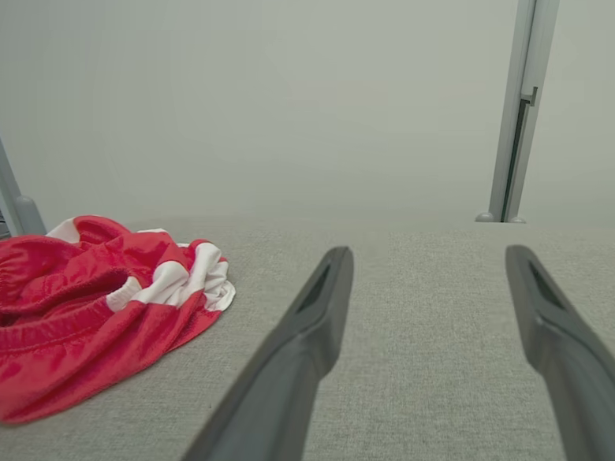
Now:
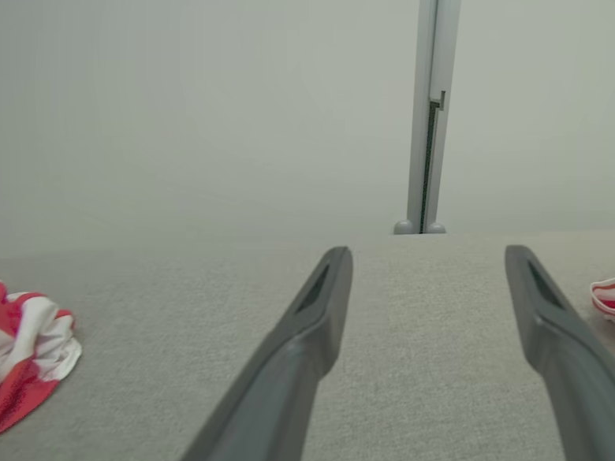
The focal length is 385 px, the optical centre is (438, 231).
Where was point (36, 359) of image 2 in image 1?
[205, 292]
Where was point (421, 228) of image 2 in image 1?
[502, 218]
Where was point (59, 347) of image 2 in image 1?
[219, 286]
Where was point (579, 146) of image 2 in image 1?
out of view
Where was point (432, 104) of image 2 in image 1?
[523, 100]
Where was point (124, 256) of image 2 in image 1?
[256, 222]
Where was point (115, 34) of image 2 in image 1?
[247, 33]
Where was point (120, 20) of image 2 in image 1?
[252, 21]
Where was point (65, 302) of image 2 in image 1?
[223, 251]
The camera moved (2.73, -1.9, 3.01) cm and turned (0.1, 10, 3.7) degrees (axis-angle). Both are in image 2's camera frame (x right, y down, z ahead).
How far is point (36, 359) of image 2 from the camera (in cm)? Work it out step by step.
In image 1: (205, 292)
Lens distortion: too large to triangulate
Depth by eye ≈ 22.3 cm
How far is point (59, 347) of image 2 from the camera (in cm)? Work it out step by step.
In image 1: (219, 286)
Lens distortion: too large to triangulate
Depth by eye ≈ 23.8 cm
